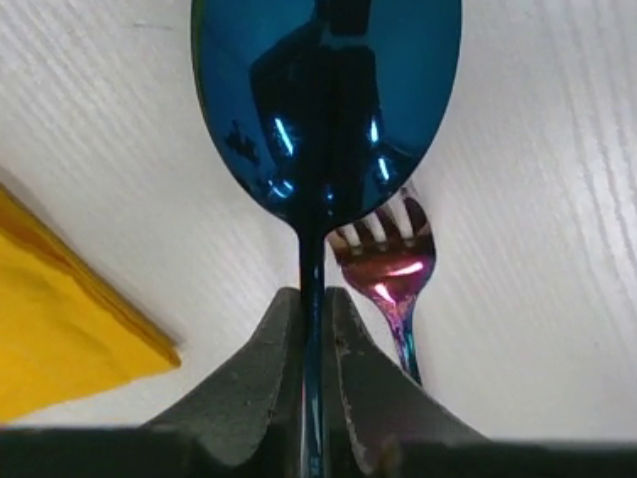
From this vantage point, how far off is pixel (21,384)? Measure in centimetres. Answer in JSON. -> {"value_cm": 22.1}
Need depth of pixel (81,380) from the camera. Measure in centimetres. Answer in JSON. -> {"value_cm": 21.8}
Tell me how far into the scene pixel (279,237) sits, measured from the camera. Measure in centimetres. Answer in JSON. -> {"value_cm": 17.4}
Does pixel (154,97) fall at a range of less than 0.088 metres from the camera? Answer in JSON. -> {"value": false}
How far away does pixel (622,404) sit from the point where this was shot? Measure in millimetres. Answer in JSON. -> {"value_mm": 234}
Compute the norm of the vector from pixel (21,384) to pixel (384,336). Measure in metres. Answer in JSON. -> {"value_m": 0.120}
